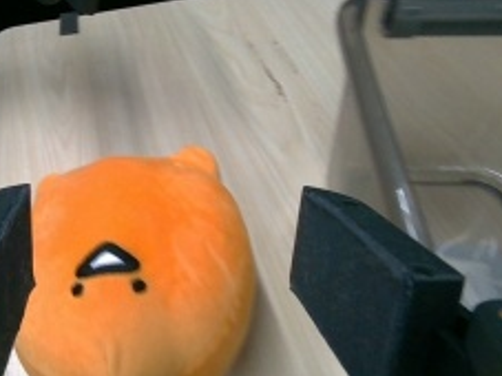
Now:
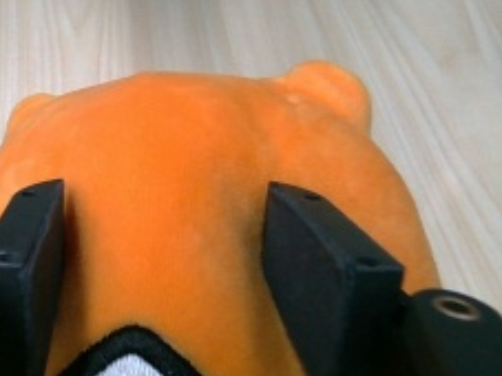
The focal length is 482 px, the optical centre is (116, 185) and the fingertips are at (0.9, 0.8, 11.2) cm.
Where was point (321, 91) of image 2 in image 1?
[193, 160]
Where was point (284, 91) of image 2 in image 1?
[173, 161]
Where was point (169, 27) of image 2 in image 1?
[122, 142]
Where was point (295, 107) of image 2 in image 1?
[179, 169]
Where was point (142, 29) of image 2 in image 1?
[105, 144]
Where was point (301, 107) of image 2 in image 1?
[182, 169]
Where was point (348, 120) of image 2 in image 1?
[207, 174]
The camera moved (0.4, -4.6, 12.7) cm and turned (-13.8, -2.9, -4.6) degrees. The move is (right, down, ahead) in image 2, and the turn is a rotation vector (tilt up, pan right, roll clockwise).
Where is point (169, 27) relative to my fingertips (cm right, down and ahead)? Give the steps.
Match in image 1: (122, 142)
Lens distortion: small
Corrected for the turn = (122, 142) rotated by (13.8, 2.9, 4.6) degrees = (156, 22)
Shift in x = 156 − 169 = -13 px
Pixels from centre = 156 − 116 = 40 px
Depth = (focal length × move right − pixels from centre × move ahead) / shift = (482 × 0.4 − 40 × 12.7) / (-13) = (192.8 − 508) / (-13) = -315.2 / (-13) = 24.2 cm
Right of the camera = (x − centre x) × depth / focal length = (169 − 116) × 24.2 / 482 = 2.7 cm
Down from the camera = (y − centre y) × depth / focal length = (27 − 185) × 24.2 / 482 = -7.9 cm
From the fingertips = (right, down, depth) − fingertips = (2.7, -7.9, 24.2) − (0.9, 0.8, 11.2) = (1.8, -8.7, 13.0) cm
If I closed now, would that point be between the fingertips? no
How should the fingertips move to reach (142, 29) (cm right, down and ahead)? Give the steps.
Match in image 1: (105, 144)
Lens distortion: small
Corrected for the turn = (105, 144) rotated by (13.8, 2.9, 4.6) degrees = (138, 22)
Shift in y = 22 − 29 = -7 px, too small to triangulate
Depth ≈ 25.1 cm
Right of the camera = (x − centre x) × depth / focal length = (142 − 116) × 25.1 / 482 = 1.4 cm
Down from the camera = (y − centre y) × depth / focal length = (29 − 185) × 25.1 / 482 = -8.1 cm
From the fingertips = (right, down, depth) − fingertips = (1.4, -8.1, 25.1) − (0.9, 0.8, 11.2) = (0.5, -8.9, 13.9) cm
If I closed now, would that point be between the fingertips? no
